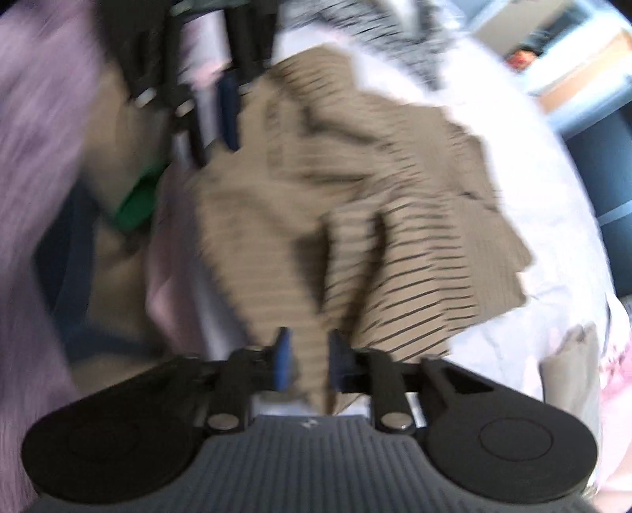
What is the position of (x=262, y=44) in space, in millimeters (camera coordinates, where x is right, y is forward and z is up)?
(-33, 152, 147)

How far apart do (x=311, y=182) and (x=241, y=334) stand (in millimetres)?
144

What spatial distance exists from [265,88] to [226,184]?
0.111 m

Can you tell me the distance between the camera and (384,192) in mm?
255

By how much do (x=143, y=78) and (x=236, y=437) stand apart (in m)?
0.168

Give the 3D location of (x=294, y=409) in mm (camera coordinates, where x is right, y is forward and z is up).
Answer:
(-14, 212, -111)

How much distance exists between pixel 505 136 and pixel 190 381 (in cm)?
77.1

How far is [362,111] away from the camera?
0.270m

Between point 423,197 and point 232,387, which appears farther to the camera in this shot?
point 423,197

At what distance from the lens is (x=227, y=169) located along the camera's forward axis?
0.763 ft

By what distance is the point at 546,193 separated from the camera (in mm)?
577

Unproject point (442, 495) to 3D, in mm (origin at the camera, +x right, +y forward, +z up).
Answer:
(20, 31, -35)

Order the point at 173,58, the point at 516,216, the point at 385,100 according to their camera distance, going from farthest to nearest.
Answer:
1. the point at 516,216
2. the point at 385,100
3. the point at 173,58

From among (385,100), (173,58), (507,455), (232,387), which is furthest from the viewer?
(385,100)

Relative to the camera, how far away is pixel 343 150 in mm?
256

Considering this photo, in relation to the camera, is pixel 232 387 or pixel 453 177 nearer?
pixel 232 387

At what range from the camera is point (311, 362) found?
0.703 ft

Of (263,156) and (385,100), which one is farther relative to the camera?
(385,100)

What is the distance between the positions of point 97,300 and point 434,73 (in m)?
0.880

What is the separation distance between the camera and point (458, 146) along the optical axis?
1.235 ft

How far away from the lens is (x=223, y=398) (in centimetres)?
6.5

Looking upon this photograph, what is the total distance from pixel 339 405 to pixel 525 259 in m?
0.356

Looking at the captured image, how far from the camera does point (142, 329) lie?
60.2 centimetres
